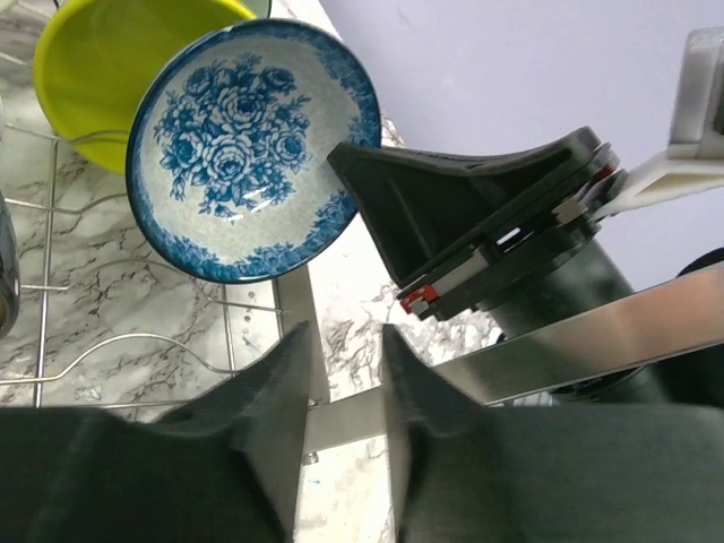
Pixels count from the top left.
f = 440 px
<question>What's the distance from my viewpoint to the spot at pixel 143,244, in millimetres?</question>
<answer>approx. 269 mm</answer>
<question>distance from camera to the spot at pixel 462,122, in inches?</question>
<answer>approx. 23.4 in</answer>
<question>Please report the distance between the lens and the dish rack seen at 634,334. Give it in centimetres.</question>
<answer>approx. 12.7 cm</answer>
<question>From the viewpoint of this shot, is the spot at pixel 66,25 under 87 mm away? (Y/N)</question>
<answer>N</answer>
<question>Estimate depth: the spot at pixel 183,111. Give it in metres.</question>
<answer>approx. 0.194 m</answer>
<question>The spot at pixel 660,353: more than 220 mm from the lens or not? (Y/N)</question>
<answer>N</answer>
